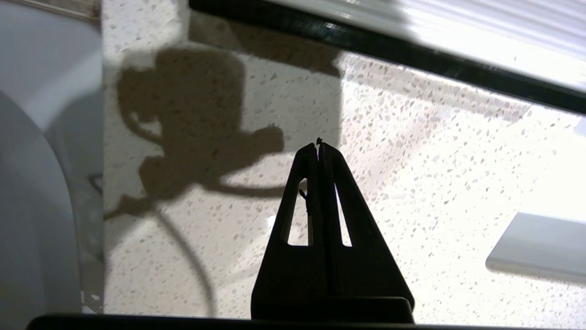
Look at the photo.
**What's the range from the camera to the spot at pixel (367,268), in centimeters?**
The depth is 7.8 centimeters.

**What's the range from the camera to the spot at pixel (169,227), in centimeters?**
The depth is 22.6 centimeters.

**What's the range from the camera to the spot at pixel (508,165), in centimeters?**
The depth is 22.9 centimeters.

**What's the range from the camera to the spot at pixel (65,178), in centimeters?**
The depth is 21.2 centimeters.

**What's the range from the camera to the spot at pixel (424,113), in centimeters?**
The depth is 20.5 centimeters.

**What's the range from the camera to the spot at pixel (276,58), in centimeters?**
The depth is 18.2 centimeters.

